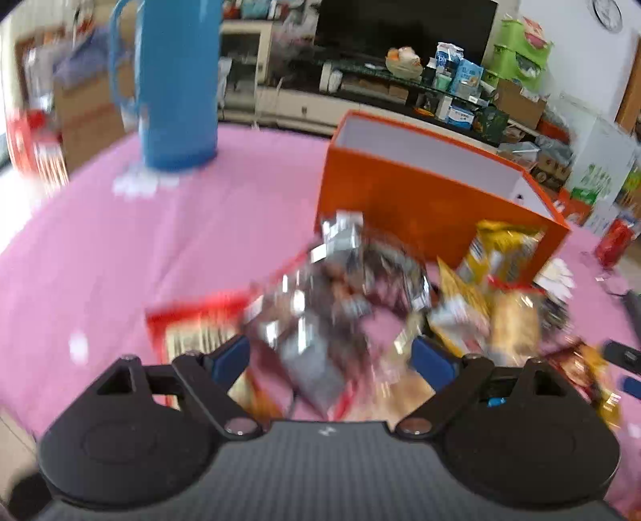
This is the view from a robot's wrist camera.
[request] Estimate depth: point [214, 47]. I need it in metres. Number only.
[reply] 0.296
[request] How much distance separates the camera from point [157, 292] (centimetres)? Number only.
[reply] 22.7
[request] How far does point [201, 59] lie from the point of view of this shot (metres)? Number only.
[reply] 0.288
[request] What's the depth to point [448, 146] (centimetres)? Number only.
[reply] 36.9
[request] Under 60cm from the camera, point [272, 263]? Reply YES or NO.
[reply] YES
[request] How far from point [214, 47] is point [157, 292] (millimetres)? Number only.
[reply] 321
